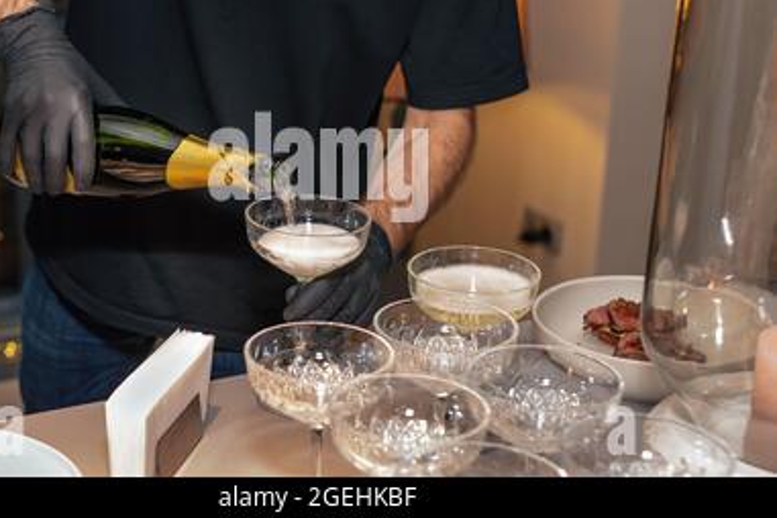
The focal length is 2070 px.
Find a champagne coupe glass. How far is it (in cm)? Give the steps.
Pixel: (408, 425)
Edge pixels: (331, 421), (486, 427)
Size in the image = √((486 − 331)² + (427 − 421)²) = 155 px
Real size ≈ 10.9 cm
Depth = focal length × real size / size in the image = 2070 × 10.9 / 155 = 145.6 cm
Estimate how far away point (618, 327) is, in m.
1.70
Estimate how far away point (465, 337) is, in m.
1.60
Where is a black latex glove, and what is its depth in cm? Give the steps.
Pixel: (47, 100)
Edge pixels: (29, 11), (62, 190)
Size in the image = √((62 − 29)² + (190 − 11)²) = 182 px
Real size ≈ 14.6 cm
Depth = focal length × real size / size in the image = 2070 × 14.6 / 182 = 166.1 cm
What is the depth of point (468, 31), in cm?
201.1
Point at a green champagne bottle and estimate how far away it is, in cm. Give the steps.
Pixel: (158, 160)
Edge pixels: (17, 153), (272, 166)
Size in the image = √((272 − 17)² + (166 − 153)²) = 255 px
Real size ≈ 20.9 cm
Depth = focal length × real size / size in the image = 2070 × 20.9 / 255 = 169.7 cm
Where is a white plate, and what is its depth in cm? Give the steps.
Pixel: (570, 329)
Edge pixels: (555, 286), (663, 396)
Size in the image = √((663 − 555)² + (396 − 286)²) = 154 px
Real size ≈ 13.1 cm
Depth = focal length × real size / size in the image = 2070 × 13.1 / 154 = 176.1 cm
